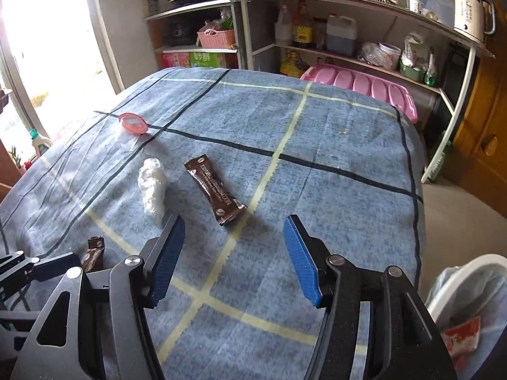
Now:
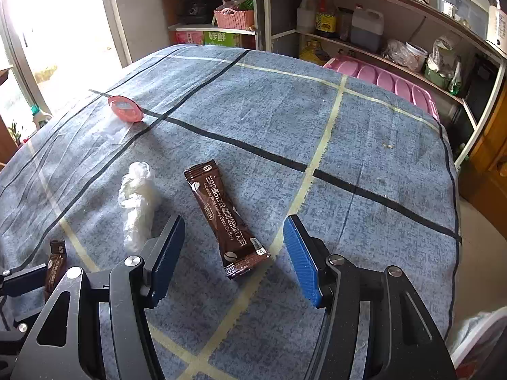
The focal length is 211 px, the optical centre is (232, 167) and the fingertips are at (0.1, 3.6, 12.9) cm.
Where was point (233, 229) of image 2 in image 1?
[221, 194]
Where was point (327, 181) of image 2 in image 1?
[290, 161]
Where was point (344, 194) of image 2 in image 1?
[303, 168]
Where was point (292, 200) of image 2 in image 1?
[263, 175]
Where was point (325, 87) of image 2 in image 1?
[292, 94]
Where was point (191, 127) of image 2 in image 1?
[187, 134]
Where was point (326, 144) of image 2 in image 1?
[290, 136]
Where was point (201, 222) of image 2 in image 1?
[198, 195]
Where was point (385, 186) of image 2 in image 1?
[337, 160]
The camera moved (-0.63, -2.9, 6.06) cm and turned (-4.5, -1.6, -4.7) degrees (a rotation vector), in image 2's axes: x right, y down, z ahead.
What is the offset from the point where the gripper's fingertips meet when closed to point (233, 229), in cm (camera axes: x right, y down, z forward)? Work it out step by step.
In image 1: (221, 194)
Lens distortion: small
With the camera's turn undone = (221, 194) rotated by (4.5, 1.6, 4.7) degrees = (225, 177)
Disparity in y = 177 − 229 = -52 px
Pixels from centre = 177 − 167 = 10 px
Depth = (focal length × move down − pixels from centre × move ahead) / disparity = (211 × (-2.9) − 10 × 6.06) / (-52) = (-611.9 − 60.6) / (-52) = -672.5 / (-52) = 12.9 cm
Right of the camera = (x − centre x) × depth / focal length = (233 − 232) × 12.9 / 211 = 0.1 cm
Down from the camera = (y − centre y) × depth / focal length = (229 − 167) × 12.9 / 211 = 3.8 cm
Offset = (right, down, depth) − fingertips = (0.1, 3.8, 12.9) − (0.1, 3.6, 12.9) = (0.0, 0.2, 0.0) cm
Between the fingers? yes
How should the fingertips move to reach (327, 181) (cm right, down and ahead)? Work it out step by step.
In image 1: (290, 161)
Lens distortion: small
With the camera's turn undone = (290, 161) rotated by (4.5, 1.6, 4.7) degrees = (298, 149)
Disparity in y = 149 − 181 = -32 px
Pixels from centre = 149 − 167 = -18 px
Depth = (focal length × move down − pixels from centre × move ahead) / disparity = (211 × (-2.9) − (-18) × 6.06) / (-32) = (-611.9 − (-109.08)) / (-32) = -502.82 / (-32) = 15.7 cm
Right of the camera ≈ 7.6 cm
Down from the camera ≈ 1.1 cm
Offset = (right, down, depth) − fingertips = (7.6, 1.1, 15.7) − (0.1, 3.6, 12.9) = (7.5, -2.5, 2.8) cm
Between the fingers? no
